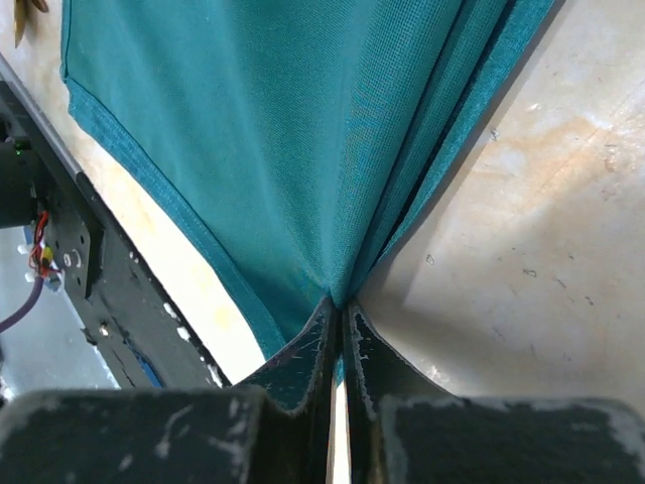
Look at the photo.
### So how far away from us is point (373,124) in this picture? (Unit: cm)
I'd say 11.5 cm.

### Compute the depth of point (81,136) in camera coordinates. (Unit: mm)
Approximately 294 mm.

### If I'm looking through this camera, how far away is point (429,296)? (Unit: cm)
Looks like 12.8 cm.

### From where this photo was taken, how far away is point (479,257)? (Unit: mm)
I'd say 114 mm.

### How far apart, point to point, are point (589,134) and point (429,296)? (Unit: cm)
Estimated: 6.1 cm.

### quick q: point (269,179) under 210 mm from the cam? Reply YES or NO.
YES.

